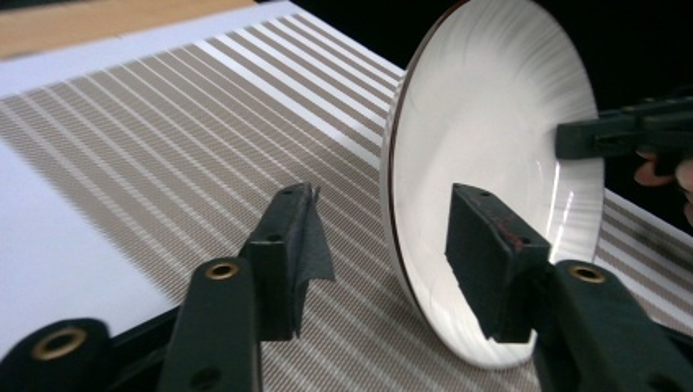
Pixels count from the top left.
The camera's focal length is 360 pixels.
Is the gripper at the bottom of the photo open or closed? Open
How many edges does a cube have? Twelve
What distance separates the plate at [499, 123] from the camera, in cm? 20.8 cm
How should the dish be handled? Grip its rim gently and avoid dropping it.
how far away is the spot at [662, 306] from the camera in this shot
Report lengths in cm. 23.6 cm
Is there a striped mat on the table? Yes, there is a striped mat on the table.
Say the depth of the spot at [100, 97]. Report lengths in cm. 23.0 cm
